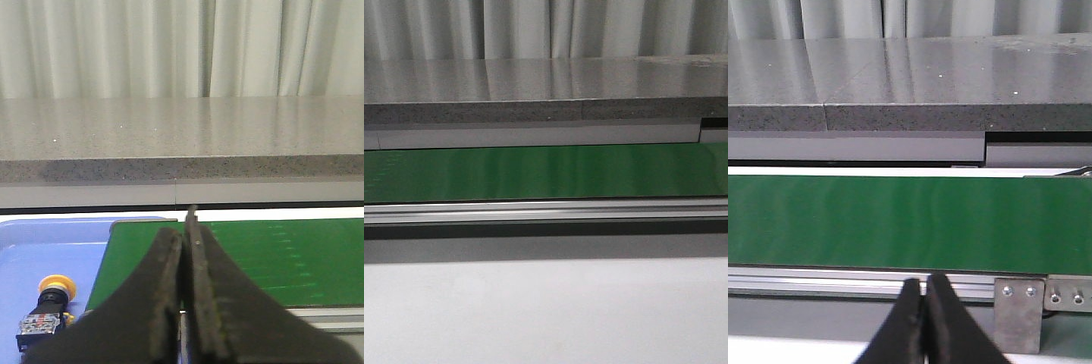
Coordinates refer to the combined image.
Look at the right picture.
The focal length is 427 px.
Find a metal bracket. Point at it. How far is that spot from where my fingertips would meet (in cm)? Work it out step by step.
Where the fingertips would meet: at (932, 309), depth ≈ 11.7 cm
Metal bracket: at (1020, 314), depth ≈ 30.1 cm
Ahead = object depth − fingertip depth = 30.1 − 11.7 = 18.4 cm
Right of the fingertips ≈ 6.6 cm
Down from the fingertips ≈ 5.4 cm
Straight-line distance = √(ahead² + right² + down²) = √(18.4² + 6.6² + 5.4²) = 20.3 cm
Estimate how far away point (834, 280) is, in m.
0.307
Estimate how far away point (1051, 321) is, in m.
0.344
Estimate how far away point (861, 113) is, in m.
0.582
